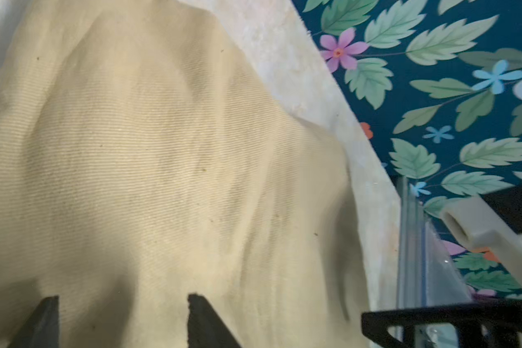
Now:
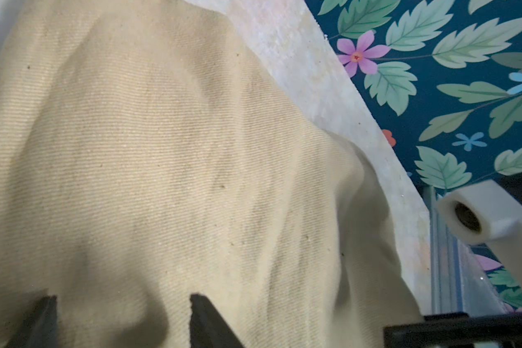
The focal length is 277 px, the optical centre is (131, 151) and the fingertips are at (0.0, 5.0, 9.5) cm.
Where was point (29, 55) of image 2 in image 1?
[37, 48]
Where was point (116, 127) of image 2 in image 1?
[113, 113]
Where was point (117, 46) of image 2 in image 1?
[114, 41]
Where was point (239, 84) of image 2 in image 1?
[222, 79]
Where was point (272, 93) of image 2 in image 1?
[253, 87]
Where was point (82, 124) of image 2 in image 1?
[84, 109]
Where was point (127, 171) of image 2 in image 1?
[122, 153]
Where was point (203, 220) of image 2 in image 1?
[187, 199]
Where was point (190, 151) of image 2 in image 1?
[175, 138]
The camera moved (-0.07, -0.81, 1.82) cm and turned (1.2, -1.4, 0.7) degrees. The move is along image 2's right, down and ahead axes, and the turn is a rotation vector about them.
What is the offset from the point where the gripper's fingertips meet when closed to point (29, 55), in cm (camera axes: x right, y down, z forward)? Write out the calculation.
Match in image 1: (37, 48)
Lens distortion: small, but non-square pixels can throw off triangulation
Estimated depth ≈ 12.3 cm
Right of the camera ≈ -4.5 cm
Down from the camera ≈ -4.0 cm
Offset = (right, down, depth) - fingertips = (-4.5, -4.0, 12.3) - (0.0, 5.0, 9.5) = (-4.5, -9.0, 2.8) cm
Between the fingers? no
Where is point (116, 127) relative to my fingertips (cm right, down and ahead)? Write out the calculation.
Match in image 1: (113, 113)
Lens distortion: small, but non-square pixels can throw off triangulation
Estimated depth ≈ 12.4 cm
Right of the camera = (x - centre x) × depth / focal length = (116 - 131) × 12.4 / 277 = -0.7 cm
Down from the camera = (y - centre y) × depth / focal length = (127 - 151) × 12.4 / 277 = -1.1 cm
Offset = (right, down, depth) - fingertips = (-0.7, -1.1, 12.4) - (0.0, 5.0, 9.5) = (-0.7, -6.1, 2.9) cm
Between the fingers? no
